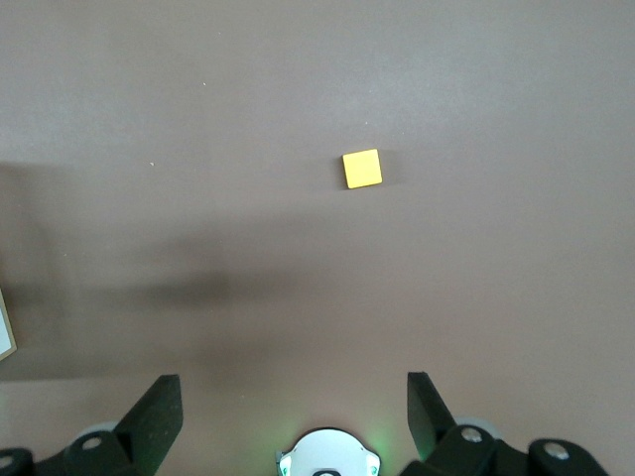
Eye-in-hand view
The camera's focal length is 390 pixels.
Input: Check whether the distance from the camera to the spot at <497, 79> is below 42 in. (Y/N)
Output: Y
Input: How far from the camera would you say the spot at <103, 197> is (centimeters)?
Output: Around 62.7 cm.
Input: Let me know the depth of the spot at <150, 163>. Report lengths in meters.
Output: I'd estimate 0.611 m.
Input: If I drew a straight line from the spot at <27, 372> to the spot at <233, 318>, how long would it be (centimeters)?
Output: Roughly 41.5 cm.
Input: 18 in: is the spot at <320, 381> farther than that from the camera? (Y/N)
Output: Y
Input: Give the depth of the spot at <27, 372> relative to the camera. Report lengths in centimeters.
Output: 71.1 cm from the camera.
